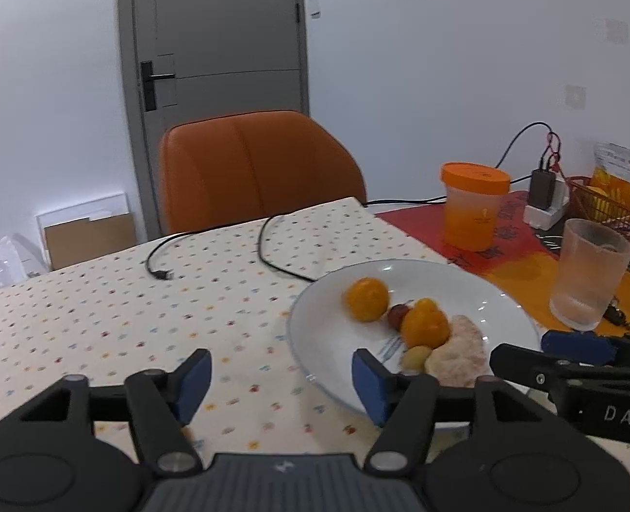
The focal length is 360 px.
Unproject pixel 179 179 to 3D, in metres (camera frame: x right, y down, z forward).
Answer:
(-0.222, -0.127, 0.559)

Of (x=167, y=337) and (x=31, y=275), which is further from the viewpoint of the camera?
(x=31, y=275)

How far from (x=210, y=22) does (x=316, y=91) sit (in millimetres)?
611

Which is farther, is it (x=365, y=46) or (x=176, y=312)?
(x=365, y=46)

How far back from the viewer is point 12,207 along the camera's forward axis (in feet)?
4.020

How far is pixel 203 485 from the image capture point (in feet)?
0.160

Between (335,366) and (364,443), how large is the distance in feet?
0.229

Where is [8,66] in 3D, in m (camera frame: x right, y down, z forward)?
(-1.299, -0.857, 0.974)

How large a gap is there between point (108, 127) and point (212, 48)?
0.592 m

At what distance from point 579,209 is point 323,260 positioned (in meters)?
0.552

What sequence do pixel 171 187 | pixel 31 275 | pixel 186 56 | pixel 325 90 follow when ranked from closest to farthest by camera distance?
pixel 171 187 < pixel 31 275 < pixel 186 56 < pixel 325 90

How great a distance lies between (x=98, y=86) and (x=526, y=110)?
5.219 feet

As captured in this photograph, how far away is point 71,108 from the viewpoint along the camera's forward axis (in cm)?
122.0

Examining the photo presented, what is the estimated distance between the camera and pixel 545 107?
26.96 inches

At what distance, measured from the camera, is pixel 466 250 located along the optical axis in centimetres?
47.9

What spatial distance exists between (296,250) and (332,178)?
14.43 inches

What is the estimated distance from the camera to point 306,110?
68.69 inches

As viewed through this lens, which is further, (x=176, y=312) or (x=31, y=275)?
(x=31, y=275)

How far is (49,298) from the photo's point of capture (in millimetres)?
365

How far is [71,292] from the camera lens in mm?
380

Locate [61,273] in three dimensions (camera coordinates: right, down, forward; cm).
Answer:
(-35.7, 2.2, 42.0)

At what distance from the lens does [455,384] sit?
0.745 ft

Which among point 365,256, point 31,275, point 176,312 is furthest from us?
point 31,275
